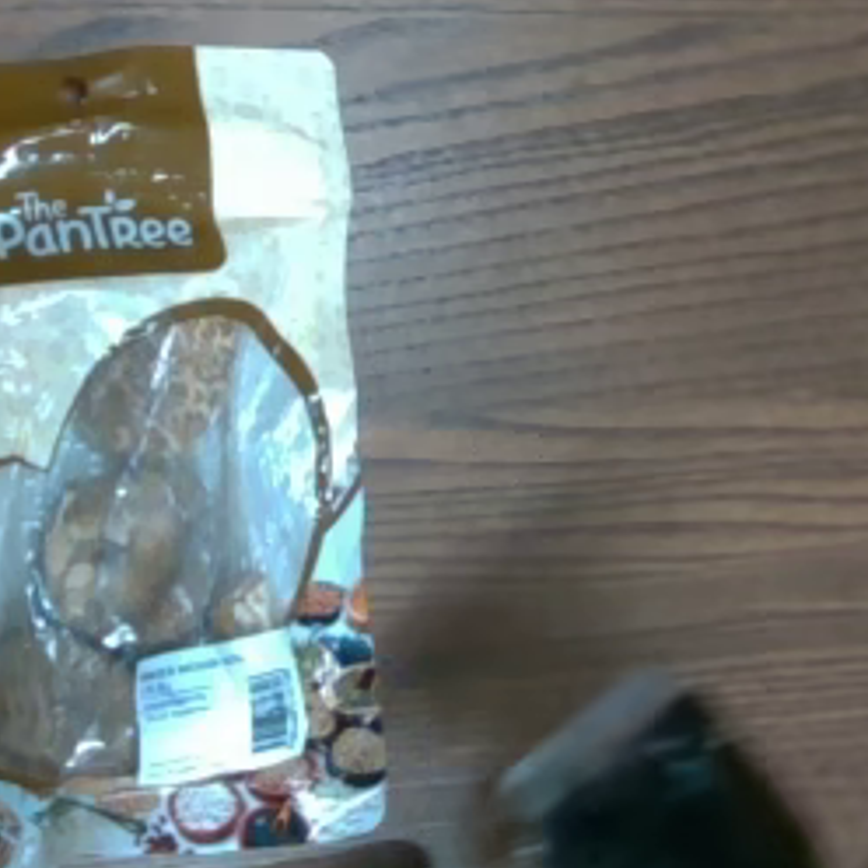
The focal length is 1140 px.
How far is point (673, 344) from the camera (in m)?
0.364
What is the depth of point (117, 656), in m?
0.306
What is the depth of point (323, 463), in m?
0.326
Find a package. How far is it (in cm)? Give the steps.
Location: (64, 218)
Edges: (49, 61), (117, 852)
Span in pixels = √((117 − 49)² + (852 − 61)²) = 794 px
Actual span ≈ 21.7 cm
Depth = focal length × actual span ÷ span in pixels = 1140 × 21.7 ÷ 794 = 31.2 cm
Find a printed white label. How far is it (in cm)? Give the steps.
Location: (222, 691)
Edges: (137, 725), (298, 693)
Span in pixels = √((298 − 137)² + (725 − 693)²) = 164 px
Actual span ≈ 4.6 cm
Depth = focal length × actual span ÷ span in pixels = 1140 × 4.6 ÷ 164 = 32.0 cm
